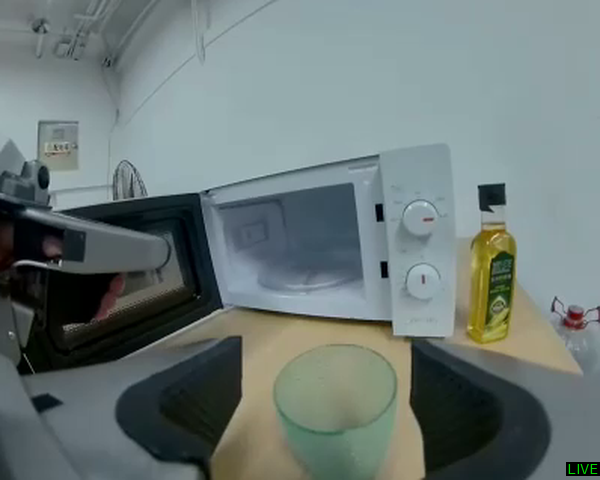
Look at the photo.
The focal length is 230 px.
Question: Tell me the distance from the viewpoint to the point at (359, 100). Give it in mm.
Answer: Looks like 819 mm.

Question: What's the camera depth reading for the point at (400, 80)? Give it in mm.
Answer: The camera is 716 mm from the point at (400, 80).

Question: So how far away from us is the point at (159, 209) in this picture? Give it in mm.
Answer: About 352 mm.

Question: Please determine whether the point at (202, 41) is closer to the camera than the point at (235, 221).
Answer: No

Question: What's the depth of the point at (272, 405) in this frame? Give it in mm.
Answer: Approximately 219 mm.

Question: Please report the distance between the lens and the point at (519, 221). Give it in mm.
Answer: Roughly 617 mm.

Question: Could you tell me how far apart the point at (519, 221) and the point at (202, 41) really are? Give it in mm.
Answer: approx 2038 mm

